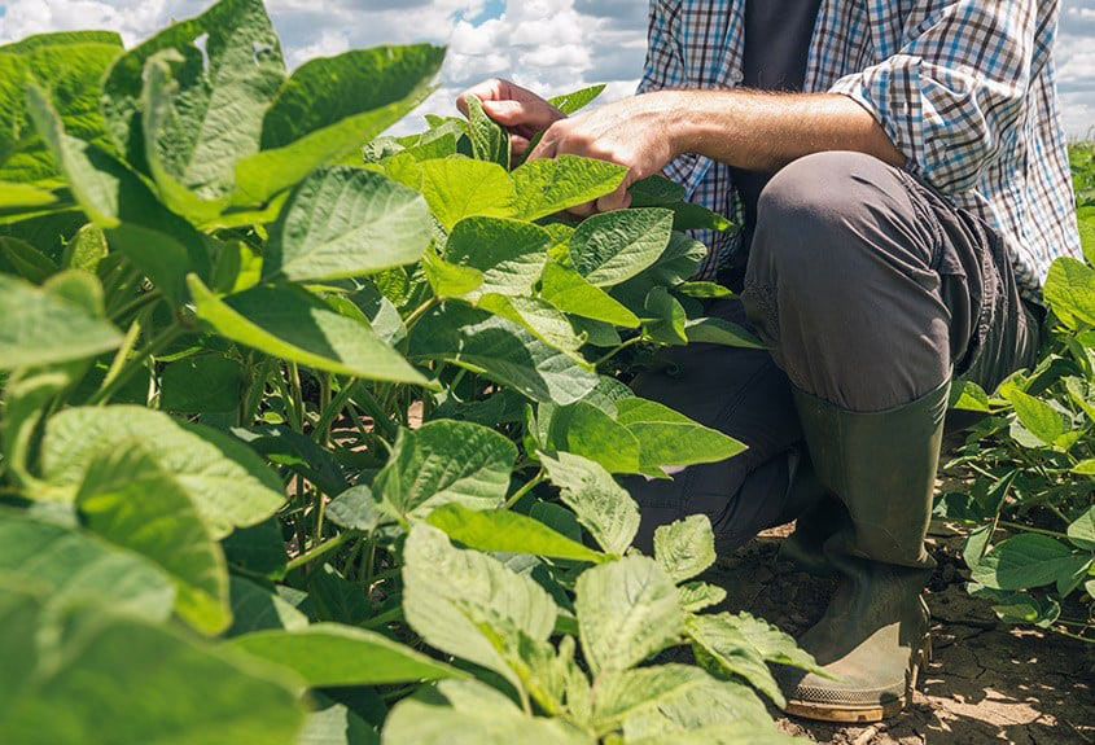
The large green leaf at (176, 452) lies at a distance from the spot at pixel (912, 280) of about 0.92 m.
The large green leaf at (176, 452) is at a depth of 0.89 m.
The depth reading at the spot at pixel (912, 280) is 1.58 m.
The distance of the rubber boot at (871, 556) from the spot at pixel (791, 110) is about 0.50 m.
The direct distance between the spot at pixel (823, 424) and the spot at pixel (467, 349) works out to 0.63 m.
